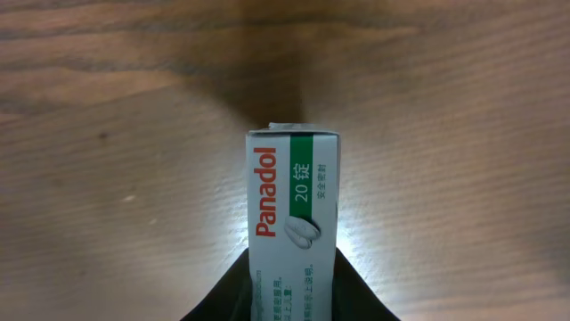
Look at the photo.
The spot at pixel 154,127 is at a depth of 147 millimeters.
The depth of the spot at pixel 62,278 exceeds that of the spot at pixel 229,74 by 31 millimeters.
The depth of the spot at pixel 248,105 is 144 millimeters.
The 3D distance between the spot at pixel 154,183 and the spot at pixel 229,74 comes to 70 millimeters.
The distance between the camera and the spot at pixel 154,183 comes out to 155 millimeters.
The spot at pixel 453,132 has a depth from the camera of 147 millimeters.
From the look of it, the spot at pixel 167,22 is 134 millimeters from the camera.
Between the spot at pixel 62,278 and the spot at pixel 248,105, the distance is 153 millimeters.
